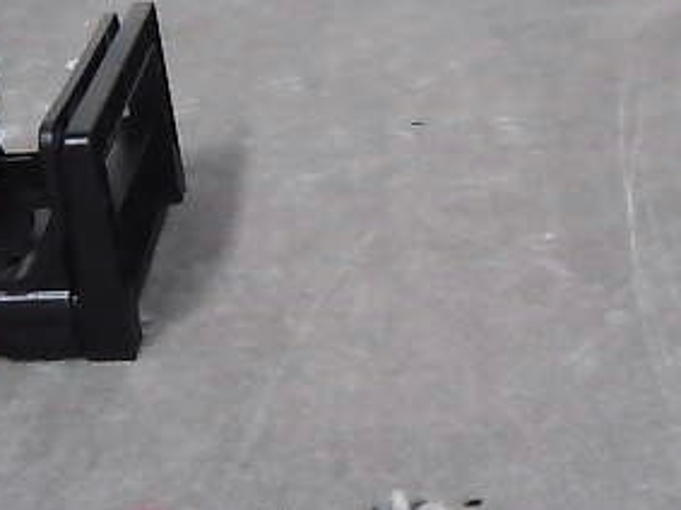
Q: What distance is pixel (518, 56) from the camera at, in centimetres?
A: 55.5 cm.
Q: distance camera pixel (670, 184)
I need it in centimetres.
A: It's 43.2 cm away.
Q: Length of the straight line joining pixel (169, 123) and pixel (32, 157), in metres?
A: The distance is about 0.056 m.
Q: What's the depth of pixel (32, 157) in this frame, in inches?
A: About 17.2 in from the camera.
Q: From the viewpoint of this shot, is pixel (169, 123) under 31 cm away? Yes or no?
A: no
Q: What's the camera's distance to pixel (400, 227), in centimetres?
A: Around 41.5 cm.
